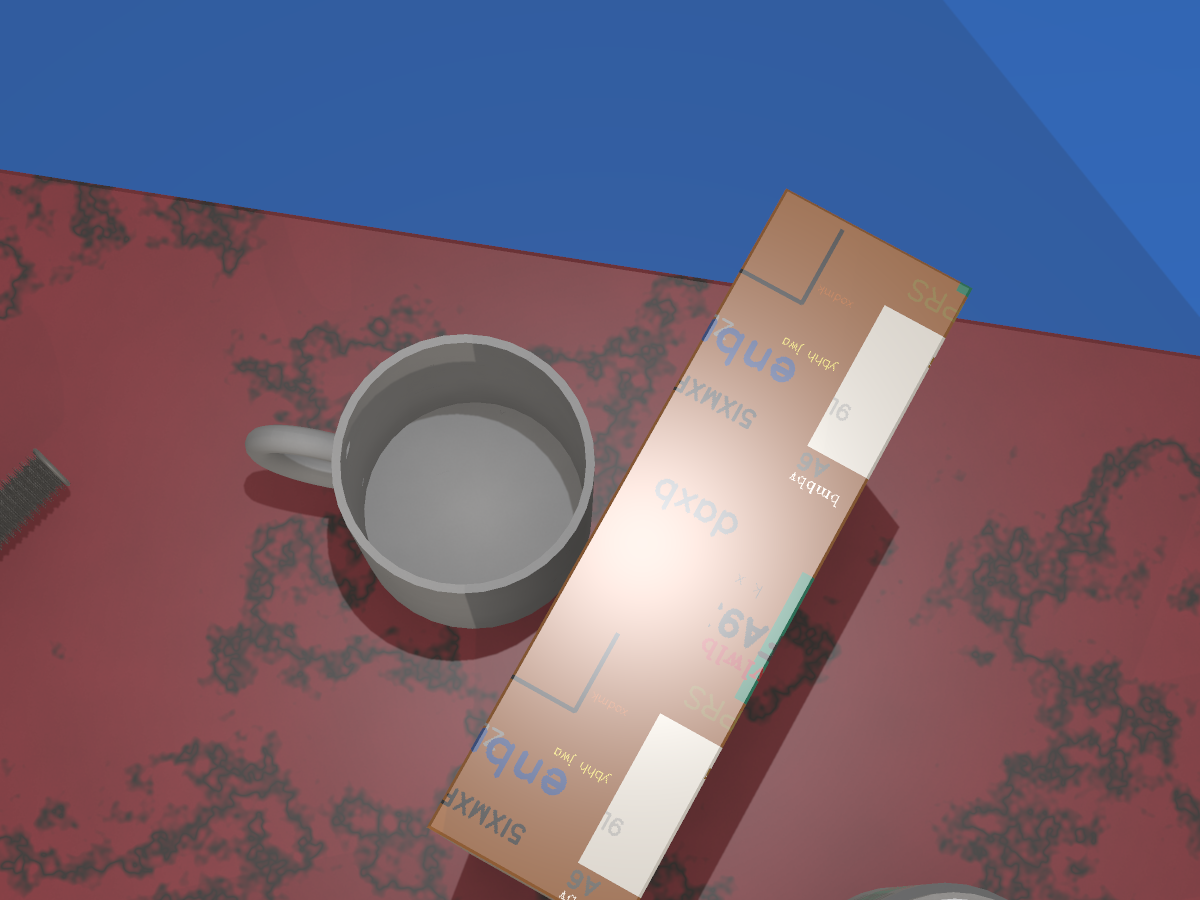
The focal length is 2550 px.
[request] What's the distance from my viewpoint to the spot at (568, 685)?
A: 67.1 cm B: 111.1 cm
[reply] A
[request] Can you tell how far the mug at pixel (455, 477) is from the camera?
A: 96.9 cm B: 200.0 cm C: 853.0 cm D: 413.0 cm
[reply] A
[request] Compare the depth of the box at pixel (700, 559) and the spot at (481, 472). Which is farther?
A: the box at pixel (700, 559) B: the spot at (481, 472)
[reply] B
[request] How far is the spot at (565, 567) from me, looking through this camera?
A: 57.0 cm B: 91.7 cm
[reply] B
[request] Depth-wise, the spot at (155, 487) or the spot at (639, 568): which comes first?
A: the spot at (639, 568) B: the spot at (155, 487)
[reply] A
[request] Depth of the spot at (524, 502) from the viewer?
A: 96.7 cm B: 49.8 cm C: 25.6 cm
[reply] A
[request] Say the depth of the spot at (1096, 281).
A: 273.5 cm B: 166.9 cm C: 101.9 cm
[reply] B
